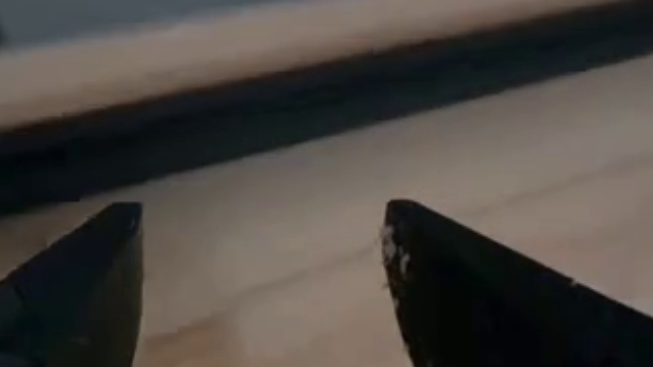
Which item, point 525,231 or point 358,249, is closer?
point 358,249

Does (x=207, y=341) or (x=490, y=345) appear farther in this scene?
(x=207, y=341)

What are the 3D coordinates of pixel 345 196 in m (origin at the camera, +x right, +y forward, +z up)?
(0.005, 0.195, -0.004)

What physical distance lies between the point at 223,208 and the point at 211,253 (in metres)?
0.01

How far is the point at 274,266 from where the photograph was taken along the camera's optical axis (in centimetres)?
18.2

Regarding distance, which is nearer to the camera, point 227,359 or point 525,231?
point 227,359

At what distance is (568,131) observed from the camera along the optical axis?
237 mm

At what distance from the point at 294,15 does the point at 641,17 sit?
13.7cm

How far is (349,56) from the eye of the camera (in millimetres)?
186

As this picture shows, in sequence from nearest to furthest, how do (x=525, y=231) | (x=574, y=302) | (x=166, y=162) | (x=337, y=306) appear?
(x=574, y=302) < (x=166, y=162) < (x=337, y=306) < (x=525, y=231)

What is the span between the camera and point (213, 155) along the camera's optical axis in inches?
6.74

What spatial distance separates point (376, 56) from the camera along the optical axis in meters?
0.19

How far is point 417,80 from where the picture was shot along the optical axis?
0.661 ft

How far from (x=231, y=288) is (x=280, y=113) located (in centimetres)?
4.8

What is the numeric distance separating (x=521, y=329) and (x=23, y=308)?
0.05 metres

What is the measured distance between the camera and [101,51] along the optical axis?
6.02 inches

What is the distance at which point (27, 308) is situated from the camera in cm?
6.5

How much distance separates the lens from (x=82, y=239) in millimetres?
84

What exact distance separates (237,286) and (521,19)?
12.2cm

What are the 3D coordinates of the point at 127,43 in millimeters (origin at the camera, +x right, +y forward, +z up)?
(-50, 158, 35)

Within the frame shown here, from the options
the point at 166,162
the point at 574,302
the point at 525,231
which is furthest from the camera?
the point at 525,231

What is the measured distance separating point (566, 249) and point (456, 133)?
53mm

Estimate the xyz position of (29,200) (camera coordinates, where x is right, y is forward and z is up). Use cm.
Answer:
(-7.0, 14.8, -0.5)
